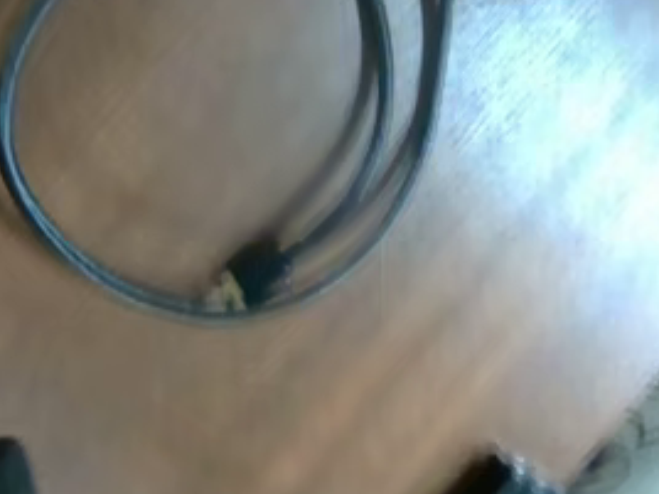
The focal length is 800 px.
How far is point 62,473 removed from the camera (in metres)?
0.309

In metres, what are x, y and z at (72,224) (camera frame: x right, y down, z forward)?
(-0.085, -0.008, 0.270)

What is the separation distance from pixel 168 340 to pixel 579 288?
188 mm

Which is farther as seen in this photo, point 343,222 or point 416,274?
point 416,274

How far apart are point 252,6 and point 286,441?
0.180 m

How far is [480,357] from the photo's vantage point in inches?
14.29

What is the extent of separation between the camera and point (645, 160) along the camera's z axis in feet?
1.149

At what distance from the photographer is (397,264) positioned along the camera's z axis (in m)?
0.324

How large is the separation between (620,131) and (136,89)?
20.5 cm

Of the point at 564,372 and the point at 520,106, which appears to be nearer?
the point at 520,106

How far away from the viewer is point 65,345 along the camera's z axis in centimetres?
28.7

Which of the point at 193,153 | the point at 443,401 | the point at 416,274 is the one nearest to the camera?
the point at 193,153

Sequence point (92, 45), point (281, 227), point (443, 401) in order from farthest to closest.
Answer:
point (443, 401) > point (281, 227) > point (92, 45)

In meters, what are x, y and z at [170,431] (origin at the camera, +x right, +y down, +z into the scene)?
(-0.061, 0.072, 0.319)

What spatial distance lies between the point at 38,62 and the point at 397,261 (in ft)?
0.503

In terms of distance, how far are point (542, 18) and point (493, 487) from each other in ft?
0.731

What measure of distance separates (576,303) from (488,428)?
0.074 meters

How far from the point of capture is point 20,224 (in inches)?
10.38

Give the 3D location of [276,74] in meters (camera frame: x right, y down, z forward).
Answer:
(-0.018, -0.059, 0.272)

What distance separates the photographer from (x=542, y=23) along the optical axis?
11.89 inches

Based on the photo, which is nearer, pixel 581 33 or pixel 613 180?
pixel 581 33

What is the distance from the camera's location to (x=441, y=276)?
335mm

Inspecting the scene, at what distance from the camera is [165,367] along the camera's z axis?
305 mm
